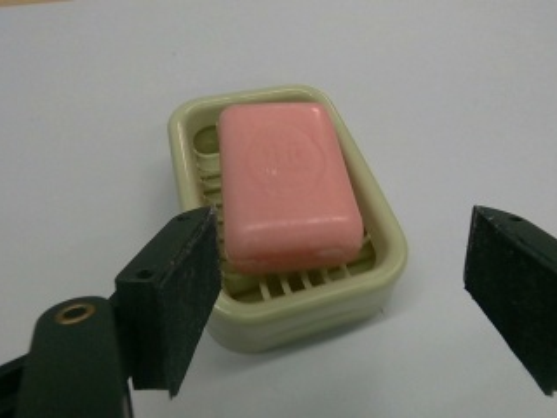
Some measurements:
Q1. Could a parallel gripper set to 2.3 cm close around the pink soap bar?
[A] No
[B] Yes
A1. [A]

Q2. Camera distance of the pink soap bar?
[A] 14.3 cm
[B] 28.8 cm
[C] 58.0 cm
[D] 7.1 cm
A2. [A]

